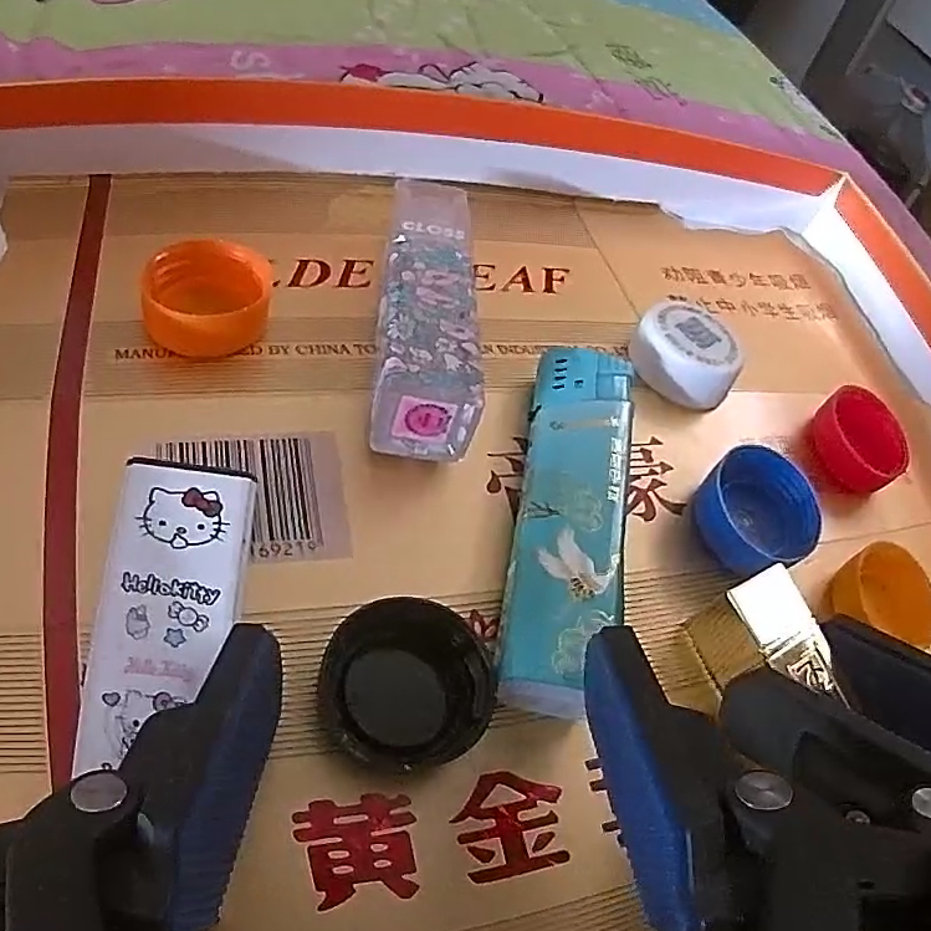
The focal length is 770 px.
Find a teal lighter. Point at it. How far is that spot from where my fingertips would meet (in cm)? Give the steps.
Where the fingertips would meet: at (437, 643), depth ≈ 13.1 cm
Teal lighter: at (566, 566), depth ≈ 14.2 cm
Forward = object depth − fingertip depth = 14.2 − 13.1 = 1.1 cm
Right of the fingertips ≈ 2.4 cm
Down from the fingertips ≈ -1.2 cm
Total distance = √(forward² + right² + down²) = √(1.1² + 2.4² + (-1.2)²) = 2.9 cm
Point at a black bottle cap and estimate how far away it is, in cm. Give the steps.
Position in the image: (407, 678)
Edge pixels: (317, 683), (495, 683)
Size in the image = 495 − 317 = 178 px
Real size ≈ 3.1 cm
Distance = focal length × real size ÷ size in the image = 770 × 3.1 ÷ 178 = 13.4 cm
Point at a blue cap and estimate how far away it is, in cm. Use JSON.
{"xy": [752, 504], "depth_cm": 17.2}
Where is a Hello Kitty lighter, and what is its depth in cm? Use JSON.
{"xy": [165, 610], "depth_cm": 11.8}
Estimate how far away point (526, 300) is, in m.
0.20
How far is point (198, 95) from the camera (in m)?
0.18
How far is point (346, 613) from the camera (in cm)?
13.9
